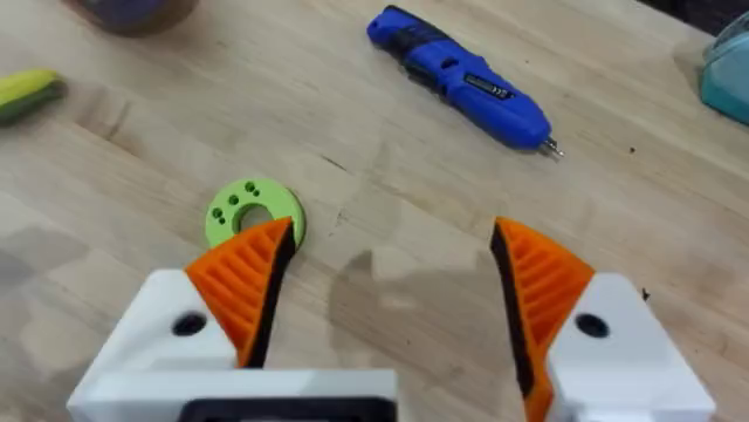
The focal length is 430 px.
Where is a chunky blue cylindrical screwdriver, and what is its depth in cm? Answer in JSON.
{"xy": [453, 70], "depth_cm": 43.1}
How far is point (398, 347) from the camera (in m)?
0.42
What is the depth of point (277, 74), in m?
0.47
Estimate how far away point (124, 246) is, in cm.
43.5
